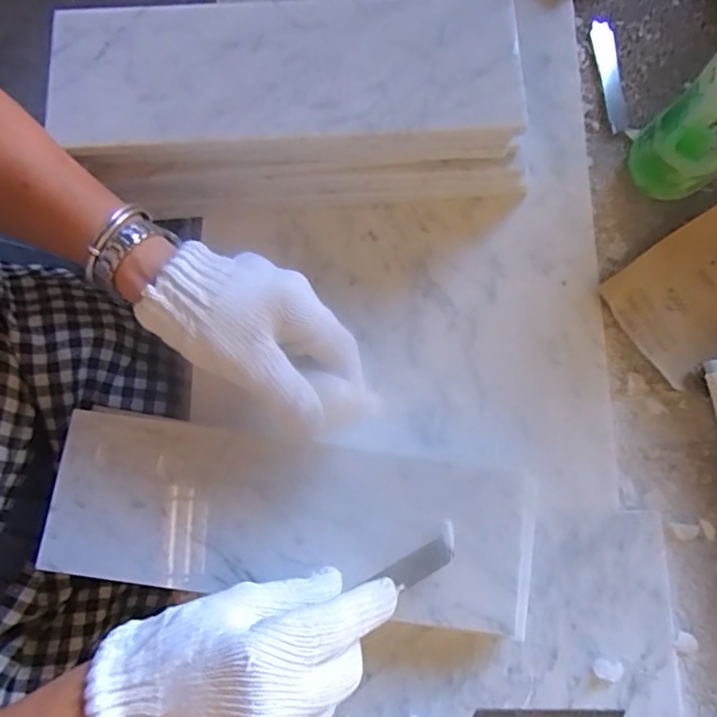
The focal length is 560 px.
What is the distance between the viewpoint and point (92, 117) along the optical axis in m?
0.347

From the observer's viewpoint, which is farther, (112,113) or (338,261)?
(338,261)

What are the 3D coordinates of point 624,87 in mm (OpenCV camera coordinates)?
(219, -224, 457)

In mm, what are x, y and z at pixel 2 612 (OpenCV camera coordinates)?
(-250, 178, 401)

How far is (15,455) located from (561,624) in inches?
15.26

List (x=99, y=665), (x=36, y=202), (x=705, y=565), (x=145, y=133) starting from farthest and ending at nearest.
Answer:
(x=705, y=565) > (x=145, y=133) > (x=36, y=202) > (x=99, y=665)

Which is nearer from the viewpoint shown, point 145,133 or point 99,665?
point 99,665

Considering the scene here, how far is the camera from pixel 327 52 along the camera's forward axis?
0.363 metres

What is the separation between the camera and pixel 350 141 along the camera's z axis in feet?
1.168

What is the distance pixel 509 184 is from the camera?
40.6 centimetres

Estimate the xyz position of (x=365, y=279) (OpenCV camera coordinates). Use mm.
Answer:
(5, -60, 426)

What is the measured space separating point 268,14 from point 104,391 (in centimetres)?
29.7

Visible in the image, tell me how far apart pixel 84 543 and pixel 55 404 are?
4.32 inches

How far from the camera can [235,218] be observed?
1.431 ft

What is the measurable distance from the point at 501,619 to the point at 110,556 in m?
0.247

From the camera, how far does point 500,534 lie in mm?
361

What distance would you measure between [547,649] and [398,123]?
35.4 centimetres

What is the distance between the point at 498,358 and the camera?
0.416 metres

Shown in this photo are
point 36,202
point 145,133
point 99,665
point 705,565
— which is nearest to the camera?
point 99,665

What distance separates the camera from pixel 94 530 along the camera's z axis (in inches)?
14.33

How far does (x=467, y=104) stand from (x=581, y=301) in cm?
16.7

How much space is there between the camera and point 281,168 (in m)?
0.388
